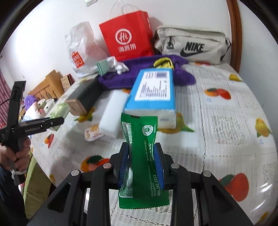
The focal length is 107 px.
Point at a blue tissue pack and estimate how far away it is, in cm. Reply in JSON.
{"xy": [152, 92], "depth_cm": 19.7}
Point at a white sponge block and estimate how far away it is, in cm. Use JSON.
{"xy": [113, 111], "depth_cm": 17.9}
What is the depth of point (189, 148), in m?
0.168
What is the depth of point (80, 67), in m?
0.495
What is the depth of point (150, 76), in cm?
24.0
